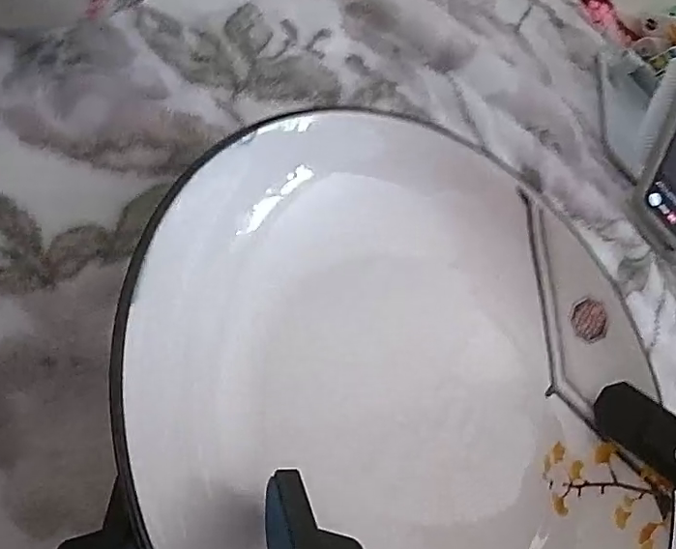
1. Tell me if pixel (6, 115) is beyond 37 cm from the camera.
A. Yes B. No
B. No
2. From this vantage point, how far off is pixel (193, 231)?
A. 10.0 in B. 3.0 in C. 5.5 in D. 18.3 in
C. 5.5 in
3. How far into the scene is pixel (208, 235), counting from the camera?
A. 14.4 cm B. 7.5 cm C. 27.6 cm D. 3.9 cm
A. 14.4 cm
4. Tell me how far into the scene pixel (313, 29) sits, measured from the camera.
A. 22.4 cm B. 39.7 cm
A. 22.4 cm
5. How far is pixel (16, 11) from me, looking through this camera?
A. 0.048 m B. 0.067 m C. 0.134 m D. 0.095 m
C. 0.134 m
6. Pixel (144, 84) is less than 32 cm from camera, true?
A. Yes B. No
A. Yes
